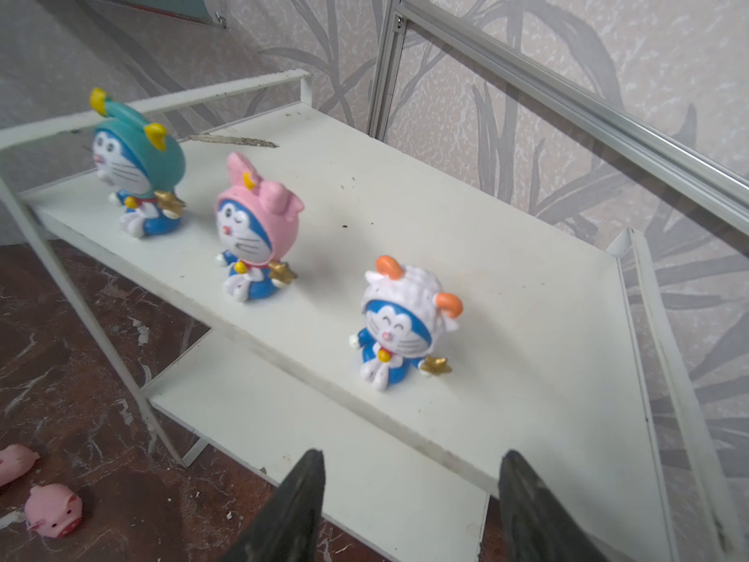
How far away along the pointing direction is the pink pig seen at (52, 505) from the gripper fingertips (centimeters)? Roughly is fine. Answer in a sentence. Along where the gripper points, the separation between its tips and the pink pig seen at (52, 505) is 12 centimeters.
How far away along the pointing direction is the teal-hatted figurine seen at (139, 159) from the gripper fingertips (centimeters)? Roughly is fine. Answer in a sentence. Along where the gripper points, the separation between its tips and the teal-hatted figurine seen at (139, 159) is 6 centimeters.
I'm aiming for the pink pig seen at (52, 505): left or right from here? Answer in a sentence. To line up with the pink pig seen at (52, 505), the gripper must shift left.
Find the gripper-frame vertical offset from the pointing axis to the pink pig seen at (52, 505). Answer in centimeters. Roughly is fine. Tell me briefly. Go 22 centimeters down.
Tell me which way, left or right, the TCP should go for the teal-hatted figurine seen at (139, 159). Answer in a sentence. The teal-hatted figurine seen at (139, 159) is positioned to the gripper's left.
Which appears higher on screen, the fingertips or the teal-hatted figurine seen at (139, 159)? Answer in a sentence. In the picture, the teal-hatted figurine seen at (139, 159) appears higher than the fingertips.
